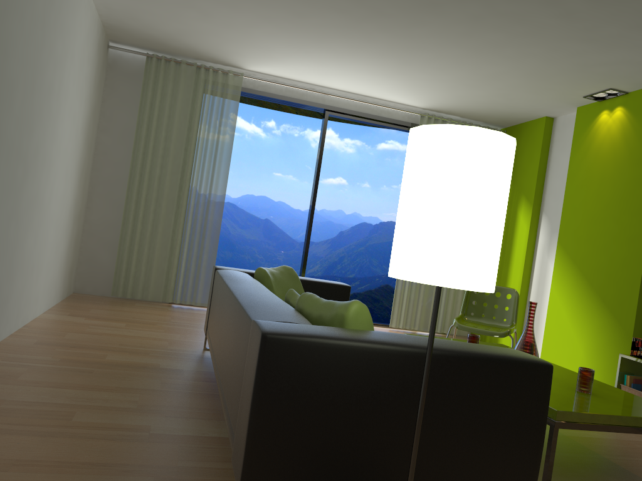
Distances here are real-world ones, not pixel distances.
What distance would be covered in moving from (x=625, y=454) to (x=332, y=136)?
10415 millimetres

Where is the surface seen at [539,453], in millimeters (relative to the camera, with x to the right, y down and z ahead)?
(733, 716, 1864)

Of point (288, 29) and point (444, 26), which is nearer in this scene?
point (444, 26)

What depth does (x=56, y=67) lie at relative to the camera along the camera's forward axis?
3845 mm

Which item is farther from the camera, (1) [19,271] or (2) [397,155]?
(2) [397,155]

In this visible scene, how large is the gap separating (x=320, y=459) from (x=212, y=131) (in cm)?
482

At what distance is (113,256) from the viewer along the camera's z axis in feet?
19.4

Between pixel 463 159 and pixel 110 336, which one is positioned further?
pixel 110 336

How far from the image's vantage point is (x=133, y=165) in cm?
583

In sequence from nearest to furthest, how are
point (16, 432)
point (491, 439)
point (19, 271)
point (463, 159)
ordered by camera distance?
point (463, 159) < point (491, 439) < point (16, 432) < point (19, 271)

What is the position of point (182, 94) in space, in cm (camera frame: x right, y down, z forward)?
(-147, -154, 589)

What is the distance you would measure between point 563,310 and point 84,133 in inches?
191

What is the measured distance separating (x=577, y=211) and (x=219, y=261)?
838cm

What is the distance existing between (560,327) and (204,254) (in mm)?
3690

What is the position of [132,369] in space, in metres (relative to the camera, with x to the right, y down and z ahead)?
(-1.11, 0.76, 3.28)

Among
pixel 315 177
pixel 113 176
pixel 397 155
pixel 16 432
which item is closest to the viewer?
pixel 16 432

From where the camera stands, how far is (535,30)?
13.1 ft

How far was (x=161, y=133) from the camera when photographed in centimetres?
585

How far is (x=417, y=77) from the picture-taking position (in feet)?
17.8

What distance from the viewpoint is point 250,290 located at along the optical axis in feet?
8.93

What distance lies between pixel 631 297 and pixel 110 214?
16.5 feet

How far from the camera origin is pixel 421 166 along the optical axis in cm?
140

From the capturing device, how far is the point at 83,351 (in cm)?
353
